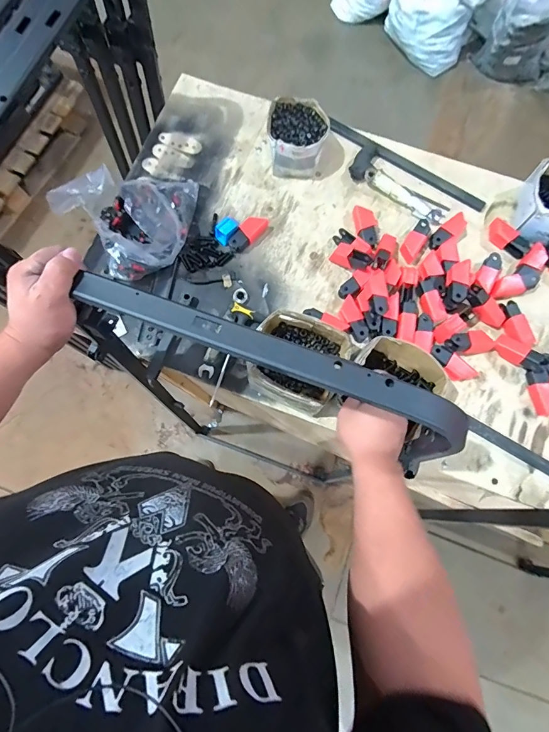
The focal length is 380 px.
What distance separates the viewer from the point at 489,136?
1917mm

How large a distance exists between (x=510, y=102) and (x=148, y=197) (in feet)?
7.311

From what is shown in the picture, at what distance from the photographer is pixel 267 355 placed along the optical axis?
37.6 cm

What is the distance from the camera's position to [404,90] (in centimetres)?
203.6

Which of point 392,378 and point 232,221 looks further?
point 232,221

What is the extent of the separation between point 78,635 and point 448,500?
1.273m

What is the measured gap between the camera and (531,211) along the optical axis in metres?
0.727

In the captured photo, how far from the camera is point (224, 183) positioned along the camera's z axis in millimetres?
794

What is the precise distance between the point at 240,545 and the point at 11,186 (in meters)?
1.897

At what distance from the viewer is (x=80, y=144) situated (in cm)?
178.0

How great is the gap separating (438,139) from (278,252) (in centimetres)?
174.4

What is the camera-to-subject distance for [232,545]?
0.295 m

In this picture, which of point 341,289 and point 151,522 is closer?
point 151,522

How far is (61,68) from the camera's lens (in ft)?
5.483

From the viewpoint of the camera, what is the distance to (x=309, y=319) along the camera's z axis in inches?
25.28

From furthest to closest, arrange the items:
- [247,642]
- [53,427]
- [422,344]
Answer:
[53,427] → [422,344] → [247,642]

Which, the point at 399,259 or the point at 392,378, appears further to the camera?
the point at 399,259

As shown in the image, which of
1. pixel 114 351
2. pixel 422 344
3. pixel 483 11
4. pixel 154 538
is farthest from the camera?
pixel 483 11

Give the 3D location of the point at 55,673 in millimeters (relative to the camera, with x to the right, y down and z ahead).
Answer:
(-105, 148, 184)

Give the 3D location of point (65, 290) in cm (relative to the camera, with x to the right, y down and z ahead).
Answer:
(-20.9, -7.6, 38.3)

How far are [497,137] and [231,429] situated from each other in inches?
75.92

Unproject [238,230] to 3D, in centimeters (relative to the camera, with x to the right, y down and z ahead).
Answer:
(-6.9, -26.0, 73.7)

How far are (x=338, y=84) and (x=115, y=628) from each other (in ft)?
8.398
